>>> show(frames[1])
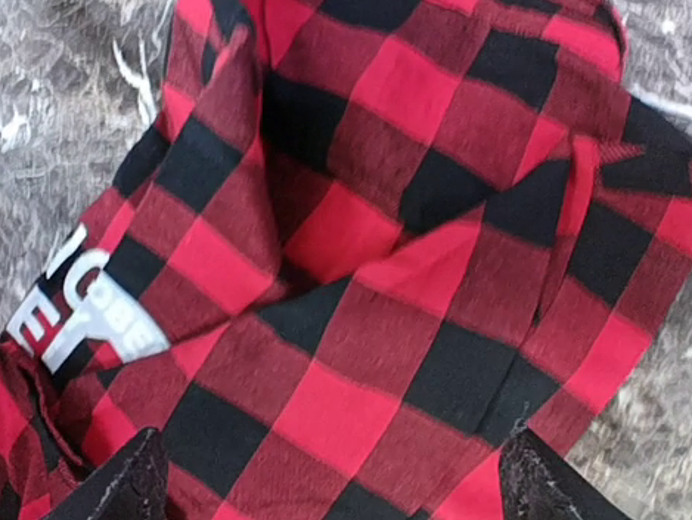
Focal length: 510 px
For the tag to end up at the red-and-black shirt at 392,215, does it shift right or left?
right
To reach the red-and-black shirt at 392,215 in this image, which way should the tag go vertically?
up
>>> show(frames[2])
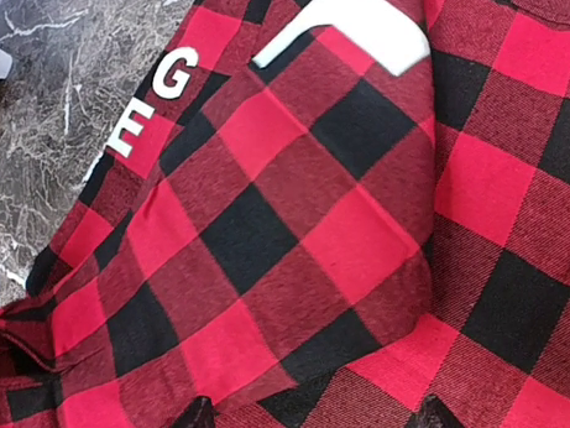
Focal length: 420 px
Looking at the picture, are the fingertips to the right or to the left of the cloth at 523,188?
left
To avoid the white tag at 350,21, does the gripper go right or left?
left
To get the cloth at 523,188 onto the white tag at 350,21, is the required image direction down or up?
up
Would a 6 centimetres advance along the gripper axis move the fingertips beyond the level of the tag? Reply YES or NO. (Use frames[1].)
NO
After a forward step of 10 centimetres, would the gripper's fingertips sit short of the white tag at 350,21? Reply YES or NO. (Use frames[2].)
YES
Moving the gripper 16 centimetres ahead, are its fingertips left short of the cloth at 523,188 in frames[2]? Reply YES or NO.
NO
